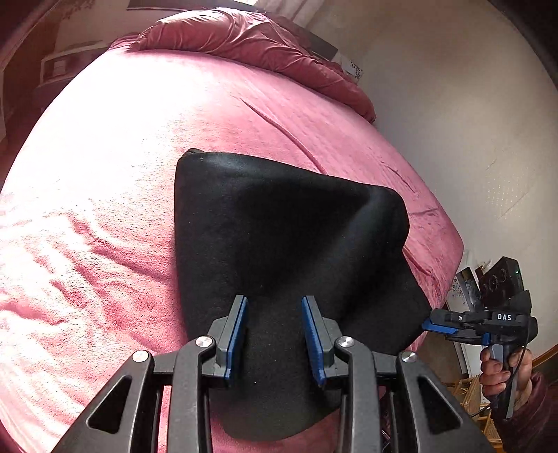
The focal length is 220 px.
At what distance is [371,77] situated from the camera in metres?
1.636

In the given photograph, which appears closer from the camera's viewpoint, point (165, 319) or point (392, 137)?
point (165, 319)

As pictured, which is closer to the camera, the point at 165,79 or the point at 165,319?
the point at 165,319

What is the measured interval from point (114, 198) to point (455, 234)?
1.489 metres

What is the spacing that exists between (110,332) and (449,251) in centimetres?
106.0

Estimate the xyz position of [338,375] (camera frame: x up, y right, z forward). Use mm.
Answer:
(-52, 25, 69)

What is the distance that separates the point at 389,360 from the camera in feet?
0.240

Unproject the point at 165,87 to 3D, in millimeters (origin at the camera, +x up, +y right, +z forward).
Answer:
(377, -267, 378)

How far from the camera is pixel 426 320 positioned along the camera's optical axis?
0.207 metres

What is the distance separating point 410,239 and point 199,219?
54.0cm

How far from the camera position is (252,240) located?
18.2 centimetres

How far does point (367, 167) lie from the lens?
623 millimetres

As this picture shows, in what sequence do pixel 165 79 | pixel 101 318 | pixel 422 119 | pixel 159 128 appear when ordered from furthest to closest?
pixel 422 119 > pixel 165 79 > pixel 159 128 > pixel 101 318

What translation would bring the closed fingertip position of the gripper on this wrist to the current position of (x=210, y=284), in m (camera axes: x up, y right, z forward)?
(0.001, -0.049, 0.031)

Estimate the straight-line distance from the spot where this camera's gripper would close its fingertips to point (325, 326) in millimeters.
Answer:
41

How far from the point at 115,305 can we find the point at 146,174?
174 mm

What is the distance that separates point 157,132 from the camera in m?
0.288

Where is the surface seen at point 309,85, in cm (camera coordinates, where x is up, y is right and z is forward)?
(90.8, 20.6, 101.0)

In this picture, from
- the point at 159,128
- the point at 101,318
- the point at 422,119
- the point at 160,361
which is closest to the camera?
the point at 160,361

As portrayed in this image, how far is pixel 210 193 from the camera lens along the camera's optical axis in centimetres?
18.9

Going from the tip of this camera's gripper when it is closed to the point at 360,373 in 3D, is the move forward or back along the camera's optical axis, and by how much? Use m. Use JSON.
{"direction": "back", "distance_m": 0.068}

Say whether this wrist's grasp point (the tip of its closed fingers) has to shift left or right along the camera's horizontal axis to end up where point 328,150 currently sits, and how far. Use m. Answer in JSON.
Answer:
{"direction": "right", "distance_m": 0.146}

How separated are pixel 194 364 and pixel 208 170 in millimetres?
179

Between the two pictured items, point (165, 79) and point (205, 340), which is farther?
point (165, 79)

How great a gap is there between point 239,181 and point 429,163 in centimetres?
198.8

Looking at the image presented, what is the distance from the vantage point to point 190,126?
332mm

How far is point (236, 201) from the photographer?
0.616ft
